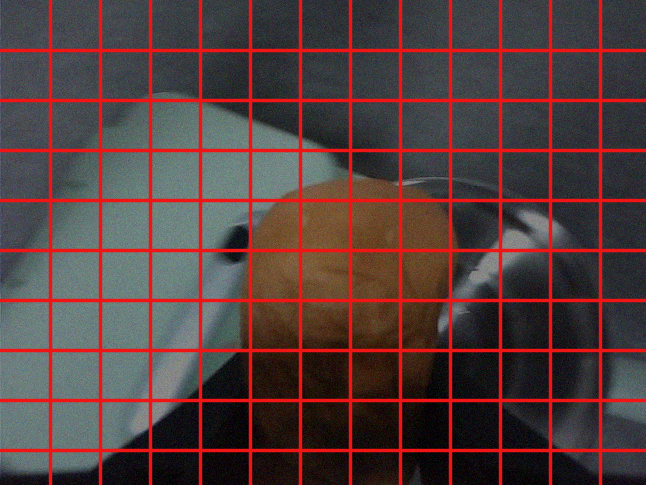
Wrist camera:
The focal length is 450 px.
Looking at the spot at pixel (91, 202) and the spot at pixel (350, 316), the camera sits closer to the spot at pixel (350, 316).
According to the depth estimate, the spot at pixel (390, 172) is 38 cm from the camera.
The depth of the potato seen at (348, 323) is 7 cm.
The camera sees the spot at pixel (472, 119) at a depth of 39 cm.
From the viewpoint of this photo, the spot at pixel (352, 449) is 8 cm away.
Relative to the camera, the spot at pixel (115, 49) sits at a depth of 45 cm.
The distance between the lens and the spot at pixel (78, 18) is 47 cm.
